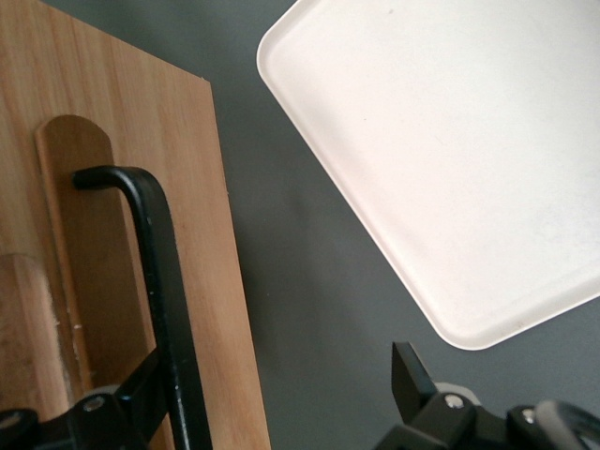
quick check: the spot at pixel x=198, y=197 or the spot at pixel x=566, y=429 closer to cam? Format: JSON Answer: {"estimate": "spot at pixel x=566, y=429"}
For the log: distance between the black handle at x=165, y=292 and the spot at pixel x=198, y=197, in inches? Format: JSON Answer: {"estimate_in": 4.1}
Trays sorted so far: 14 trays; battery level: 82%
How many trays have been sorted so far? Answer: 14 trays
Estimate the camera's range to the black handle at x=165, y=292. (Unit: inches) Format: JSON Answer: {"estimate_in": 4.8}
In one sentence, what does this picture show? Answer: The picture shows a wooden panel, a curved black bar and a pale tray on a grey surface, with parts of a black gripper at the bottom edge.
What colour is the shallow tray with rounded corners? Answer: White
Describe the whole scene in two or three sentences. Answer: A light wooden panel with a curved black bar in front of it fills the left side, and a white tray with rounded corners sits at the upper right. Both are on a plain dark grey surface. Black gripper parts with metal screws reach in along the bottom edge.
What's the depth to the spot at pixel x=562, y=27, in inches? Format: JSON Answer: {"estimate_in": 11.6}
